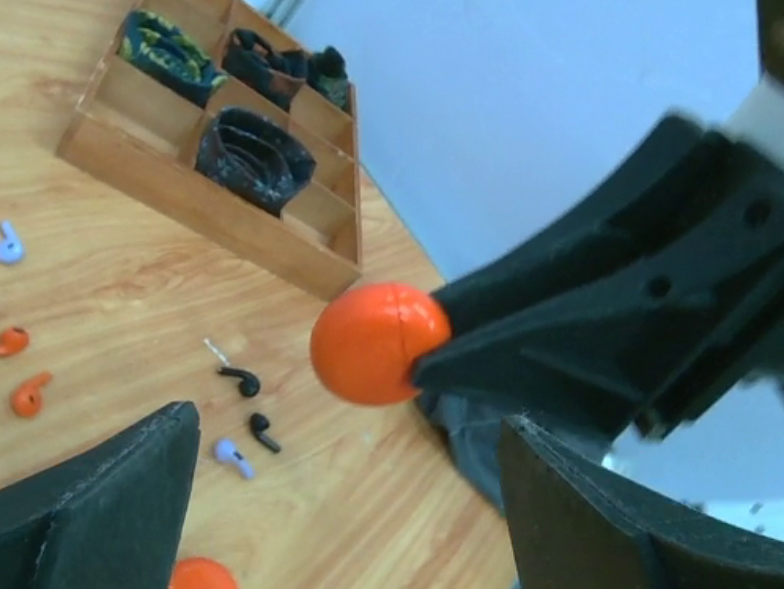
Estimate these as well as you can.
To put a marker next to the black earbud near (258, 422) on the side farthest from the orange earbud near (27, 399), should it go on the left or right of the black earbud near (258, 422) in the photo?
right
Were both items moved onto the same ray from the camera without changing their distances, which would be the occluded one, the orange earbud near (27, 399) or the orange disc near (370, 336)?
the orange earbud
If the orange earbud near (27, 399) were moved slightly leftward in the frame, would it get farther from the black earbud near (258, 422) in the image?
yes
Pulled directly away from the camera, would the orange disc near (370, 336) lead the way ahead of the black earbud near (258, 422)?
no
